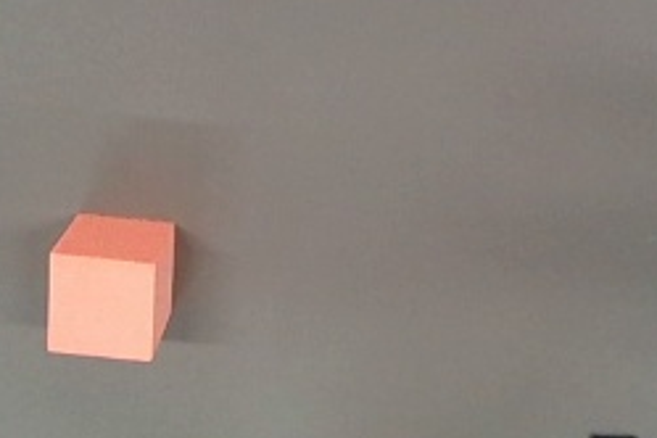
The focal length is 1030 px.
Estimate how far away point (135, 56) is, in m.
0.600
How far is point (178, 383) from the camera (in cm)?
66.1
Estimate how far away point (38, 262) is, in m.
0.637
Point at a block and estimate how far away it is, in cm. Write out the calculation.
Location: (112, 262)
Endpoints: (105, 355), (115, 216)
Span in pixels = √((115 − 105)² + (355 − 216)²) = 139 px
True span ≈ 8.3 cm
Depth = focal length × true span / span in pixels = 1030 × 8.3 / 139 = 61.5 cm
